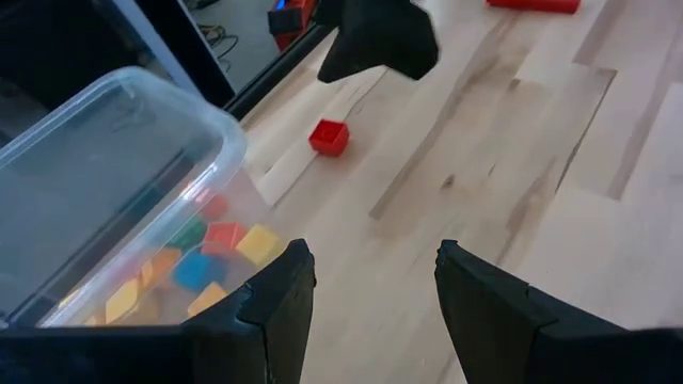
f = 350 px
Suppose the photo is turned upside down. Does the small red cube near <328, 139> end up nearer the bottom than the small yellow block near <259, 245>?
=> Yes.
In top-left-origin pixel coordinates, is the y of the small red cube near <328, 139> minus the y of the small yellow block near <259, 245> negative or positive?
=> Negative.
